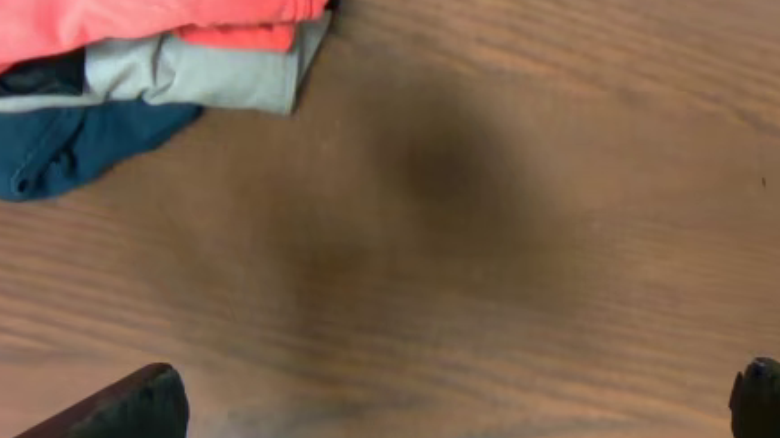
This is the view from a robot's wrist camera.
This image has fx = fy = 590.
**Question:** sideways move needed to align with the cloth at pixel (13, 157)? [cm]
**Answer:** Left 19.5 cm.

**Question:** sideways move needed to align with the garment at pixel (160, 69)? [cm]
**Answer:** Left 13.7 cm.

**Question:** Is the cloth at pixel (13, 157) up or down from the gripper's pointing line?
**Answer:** Down.

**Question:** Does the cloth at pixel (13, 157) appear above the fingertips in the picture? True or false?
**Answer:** True.

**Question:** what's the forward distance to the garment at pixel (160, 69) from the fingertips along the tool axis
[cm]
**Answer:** 18.8 cm.

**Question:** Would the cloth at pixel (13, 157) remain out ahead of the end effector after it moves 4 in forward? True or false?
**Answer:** True.

